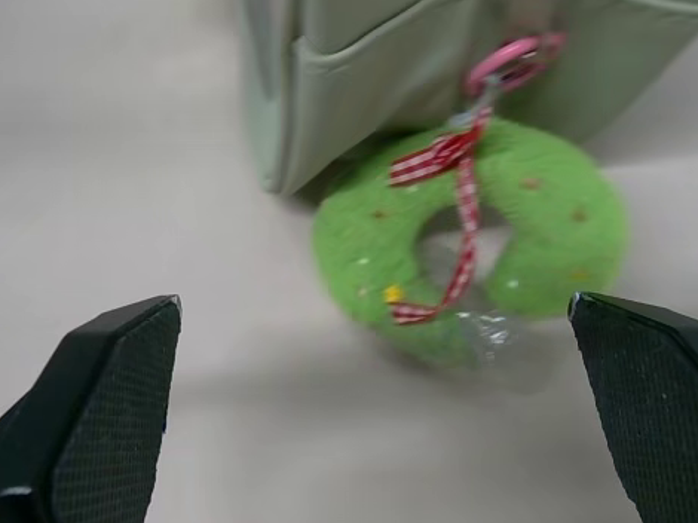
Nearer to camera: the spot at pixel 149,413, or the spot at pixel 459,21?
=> The spot at pixel 149,413
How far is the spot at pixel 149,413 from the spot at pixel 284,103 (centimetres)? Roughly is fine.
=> About 7 centimeters
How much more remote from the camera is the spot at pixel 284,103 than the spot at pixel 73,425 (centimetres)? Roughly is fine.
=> About 7 centimeters
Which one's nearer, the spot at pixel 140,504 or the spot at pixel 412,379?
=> The spot at pixel 140,504
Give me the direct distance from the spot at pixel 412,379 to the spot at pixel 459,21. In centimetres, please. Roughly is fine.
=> About 8 centimeters
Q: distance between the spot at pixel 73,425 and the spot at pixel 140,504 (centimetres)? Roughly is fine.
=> About 2 centimeters
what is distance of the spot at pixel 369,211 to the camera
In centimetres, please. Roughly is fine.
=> About 15 centimeters
